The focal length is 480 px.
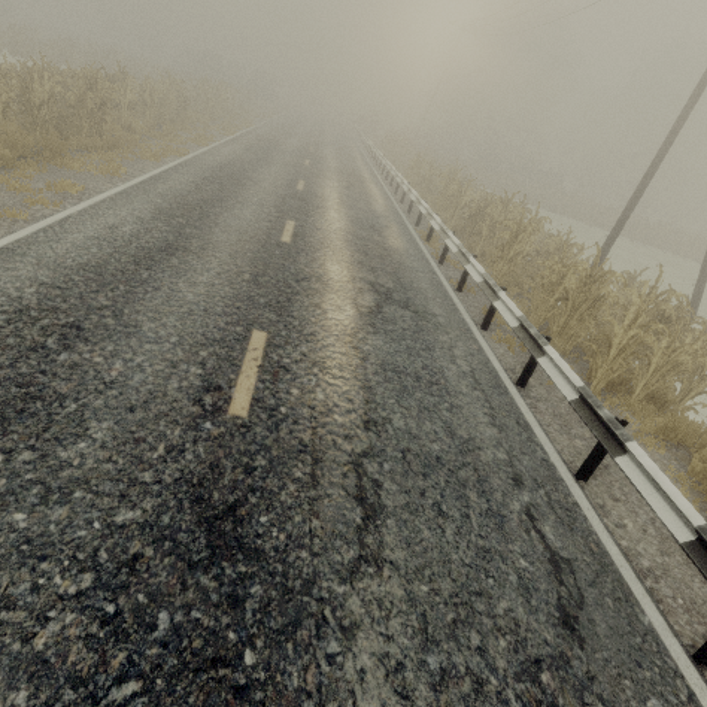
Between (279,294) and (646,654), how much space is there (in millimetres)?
5672

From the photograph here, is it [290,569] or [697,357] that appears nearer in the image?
[290,569]

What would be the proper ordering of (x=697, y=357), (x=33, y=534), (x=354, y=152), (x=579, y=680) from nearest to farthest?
(x=33, y=534) < (x=579, y=680) < (x=697, y=357) < (x=354, y=152)

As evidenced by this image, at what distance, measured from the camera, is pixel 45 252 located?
6.22m

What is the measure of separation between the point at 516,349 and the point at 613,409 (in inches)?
72.2

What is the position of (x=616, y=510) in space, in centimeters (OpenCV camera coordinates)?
(285, 171, 533)

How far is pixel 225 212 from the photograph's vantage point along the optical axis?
33.2 feet

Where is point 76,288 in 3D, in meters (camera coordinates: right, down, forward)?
(-3.32, -0.78, 5.57)

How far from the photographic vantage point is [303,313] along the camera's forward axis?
22.1 feet

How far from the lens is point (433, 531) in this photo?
3886 millimetres

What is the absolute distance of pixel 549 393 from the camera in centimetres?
759

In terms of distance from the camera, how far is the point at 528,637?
333 centimetres

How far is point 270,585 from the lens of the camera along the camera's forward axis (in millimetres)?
3005

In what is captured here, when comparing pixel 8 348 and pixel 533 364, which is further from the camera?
pixel 533 364

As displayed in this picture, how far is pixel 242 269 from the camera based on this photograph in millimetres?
7538

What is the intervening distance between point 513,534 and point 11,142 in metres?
12.0

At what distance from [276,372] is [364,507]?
194 centimetres

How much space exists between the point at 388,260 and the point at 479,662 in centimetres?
867

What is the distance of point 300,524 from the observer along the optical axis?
3502 millimetres

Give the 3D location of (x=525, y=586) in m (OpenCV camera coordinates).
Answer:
(1.31, 1.79, 3.73)

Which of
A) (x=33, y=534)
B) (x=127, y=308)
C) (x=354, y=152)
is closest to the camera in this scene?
(x=33, y=534)

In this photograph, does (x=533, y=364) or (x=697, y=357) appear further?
(x=697, y=357)
